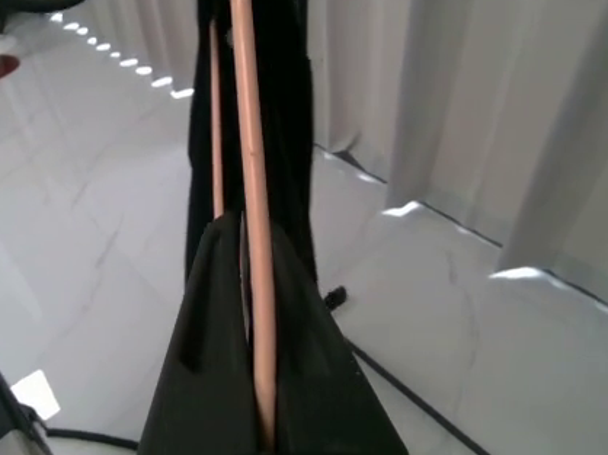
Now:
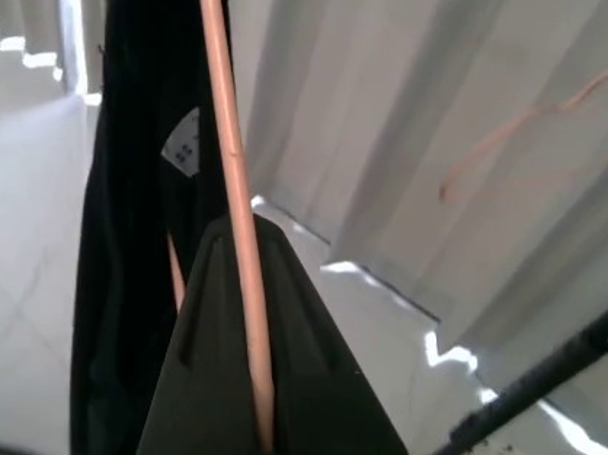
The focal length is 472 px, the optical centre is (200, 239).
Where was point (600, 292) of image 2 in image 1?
out of view
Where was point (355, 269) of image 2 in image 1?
[538, 274]
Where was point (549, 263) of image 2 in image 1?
out of view
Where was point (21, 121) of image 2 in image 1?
[173, 153]
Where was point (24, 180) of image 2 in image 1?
[179, 208]
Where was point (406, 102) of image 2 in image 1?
[585, 84]
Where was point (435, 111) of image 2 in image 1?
out of view
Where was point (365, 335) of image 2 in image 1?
[554, 349]
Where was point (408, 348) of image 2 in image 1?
out of view
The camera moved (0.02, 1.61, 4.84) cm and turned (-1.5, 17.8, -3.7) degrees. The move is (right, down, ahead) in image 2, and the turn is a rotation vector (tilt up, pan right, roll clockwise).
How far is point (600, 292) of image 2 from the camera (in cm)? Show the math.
Same point in image 1: out of view, so can't triangulate
Estimated depth ≈ 97.3 cm
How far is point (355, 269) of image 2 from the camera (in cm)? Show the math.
Same point in image 1: (538, 274)
Lens distortion: small
With the camera's turn undone = (538, 274) rotated by (1.5, -17.8, 3.7) degrees = (349, 272)
Shift in x = 349 - 355 = -6 px, too small to triangulate
Estimated depth ≈ 149.7 cm
